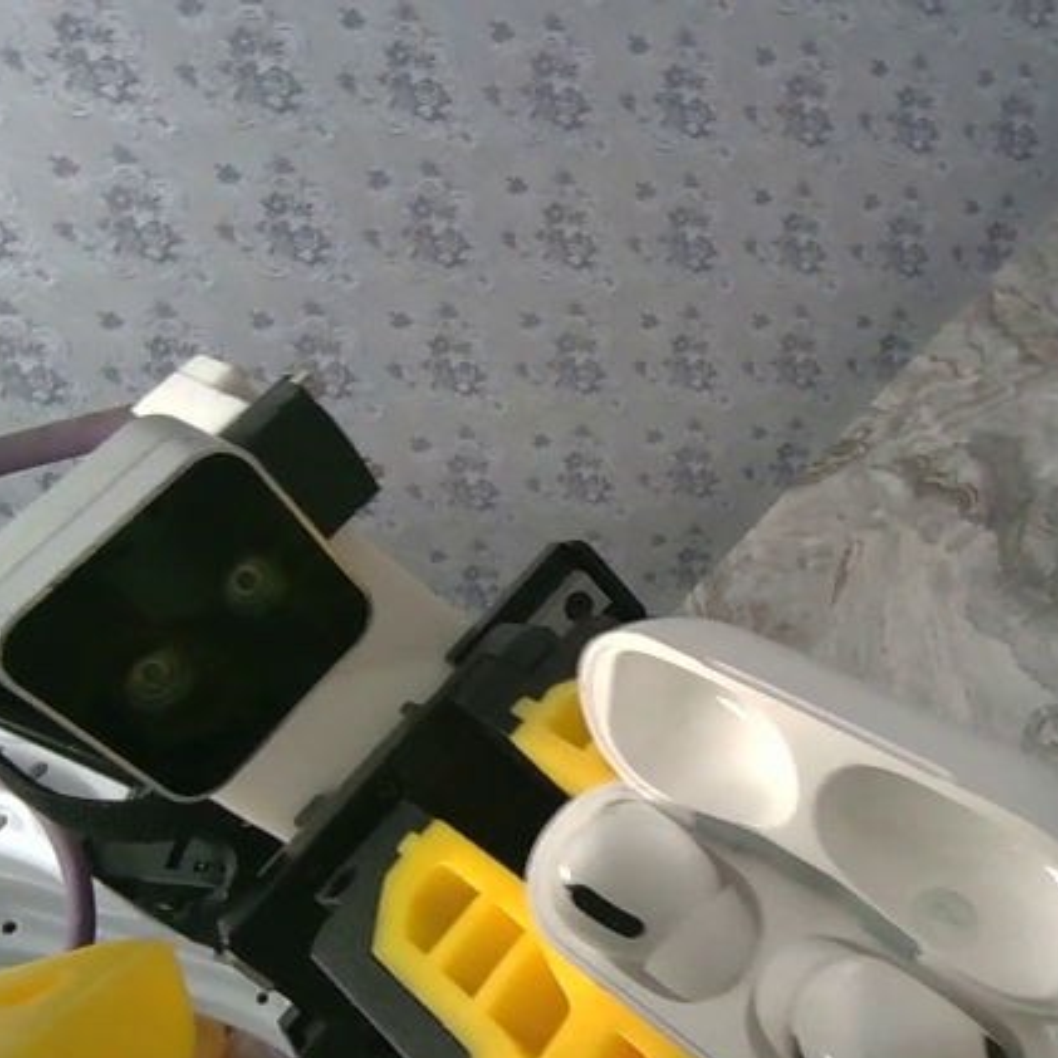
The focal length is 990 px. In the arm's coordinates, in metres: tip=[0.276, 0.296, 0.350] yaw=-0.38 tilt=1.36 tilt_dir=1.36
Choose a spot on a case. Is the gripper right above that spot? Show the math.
Case: at (875, 830)
Going straight down, the gripper lands at: (671, 974)
Offset right in the picture ≈ 0.023 m
Offset up in the picture ≈ 0.008 m
Picture right, in the arm's axes = (cos(yaw), sin(yaw)) = (cos(-0.38), sin(-0.38)) = (0.929, -0.371)
Picture up, in the arm's axes = (-sin(yaw), cos(yaw)) = (0.371, 0.929)
Move = offset right · picture right + offset up · picture up = 0.023 · (0.929, -0.371) + 0.008 · (0.371, 0.929) = (0.024, -0.001) m
Target = tip + move = (0.276, 0.296) + (0.024, -0.001) = (0.300, 0.295) m
Length of the move = √(0.024² + (-0.001)²) = 0.024 m
Lined up (within 0.02 m)? 0.024 ≥ 0.02, so no
